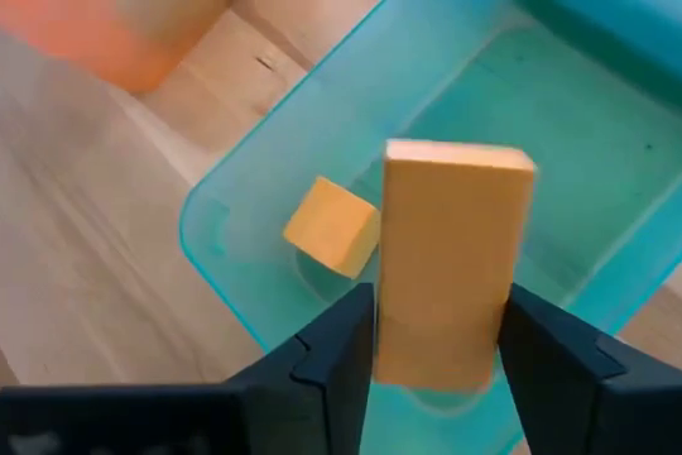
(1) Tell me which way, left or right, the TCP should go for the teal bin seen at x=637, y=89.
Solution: right
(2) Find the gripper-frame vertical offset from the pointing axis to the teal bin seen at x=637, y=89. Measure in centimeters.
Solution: up 5.0 cm
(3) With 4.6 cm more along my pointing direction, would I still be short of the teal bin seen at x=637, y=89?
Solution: yes
